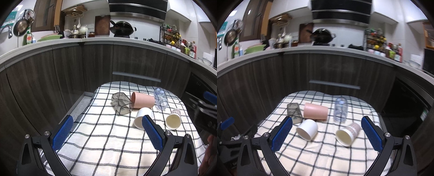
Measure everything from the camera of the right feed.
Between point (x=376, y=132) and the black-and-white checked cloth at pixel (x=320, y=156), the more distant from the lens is the black-and-white checked cloth at pixel (x=320, y=156).
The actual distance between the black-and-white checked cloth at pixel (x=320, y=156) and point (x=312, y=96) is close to 39.0 cm.
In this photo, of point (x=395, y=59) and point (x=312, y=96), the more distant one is point (x=395, y=59).
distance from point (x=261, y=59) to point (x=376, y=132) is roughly 90.5 cm
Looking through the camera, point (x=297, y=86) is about 102.3 cm away.
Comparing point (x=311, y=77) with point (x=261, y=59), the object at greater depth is point (x=311, y=77).
